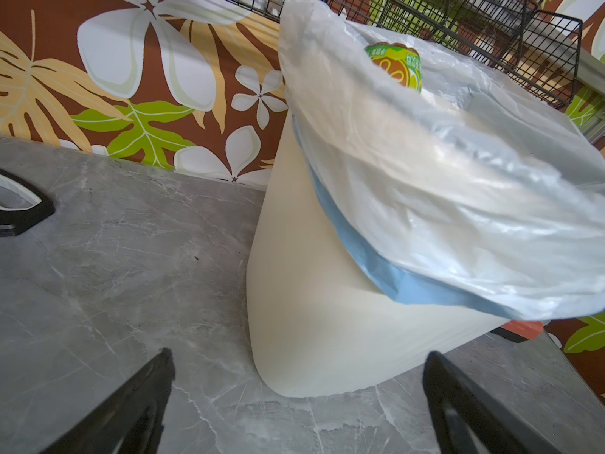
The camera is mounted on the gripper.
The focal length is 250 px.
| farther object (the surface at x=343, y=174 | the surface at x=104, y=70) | the surface at x=104, y=70 |
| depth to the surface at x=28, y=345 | 23.0 cm |
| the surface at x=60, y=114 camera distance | 39.4 cm |
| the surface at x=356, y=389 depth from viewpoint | 29.9 cm |
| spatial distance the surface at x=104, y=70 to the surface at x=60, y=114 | 10.9 cm |
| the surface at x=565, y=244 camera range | 8.5 cm |
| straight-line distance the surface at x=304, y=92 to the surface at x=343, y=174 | 4.7 cm |
